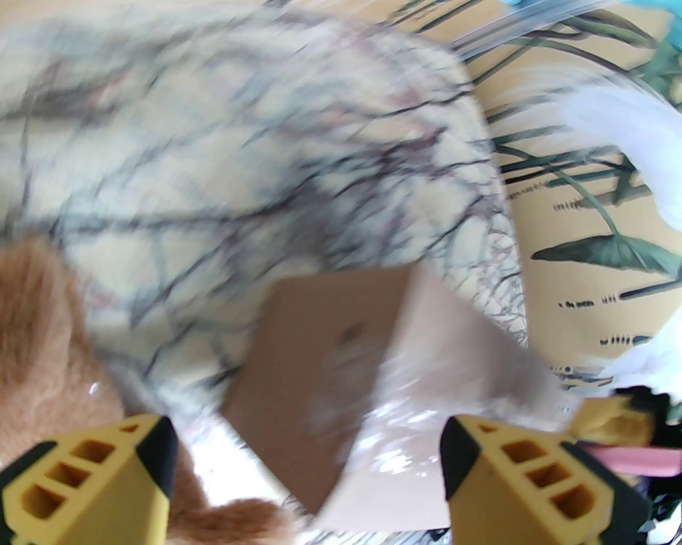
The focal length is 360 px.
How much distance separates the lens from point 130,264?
9.40 inches

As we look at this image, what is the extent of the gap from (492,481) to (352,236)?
30.4 centimetres

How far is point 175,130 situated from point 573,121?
61.9cm

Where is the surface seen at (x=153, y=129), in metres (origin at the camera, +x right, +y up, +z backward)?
(-0.127, 0.107, -0.253)

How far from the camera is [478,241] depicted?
48.8cm

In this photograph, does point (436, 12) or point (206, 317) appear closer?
point (206, 317)

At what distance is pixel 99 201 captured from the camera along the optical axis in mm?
228

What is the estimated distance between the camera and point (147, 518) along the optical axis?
0.064 m

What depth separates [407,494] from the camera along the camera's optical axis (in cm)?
15.1

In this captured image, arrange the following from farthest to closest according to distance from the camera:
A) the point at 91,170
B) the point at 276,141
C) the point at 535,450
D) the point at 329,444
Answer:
the point at 276,141 > the point at 91,170 > the point at 329,444 > the point at 535,450

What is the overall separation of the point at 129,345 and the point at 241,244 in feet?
0.399

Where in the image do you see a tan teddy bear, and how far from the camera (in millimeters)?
(37, 331), 107 millimeters

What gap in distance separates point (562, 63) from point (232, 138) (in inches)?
22.97

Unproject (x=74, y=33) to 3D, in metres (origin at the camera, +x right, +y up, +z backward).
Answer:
(-0.213, 0.207, -0.208)

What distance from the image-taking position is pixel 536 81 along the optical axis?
476mm

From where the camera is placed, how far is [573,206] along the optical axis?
19.56 inches

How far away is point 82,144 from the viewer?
0.723ft

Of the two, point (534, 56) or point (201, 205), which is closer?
point (201, 205)
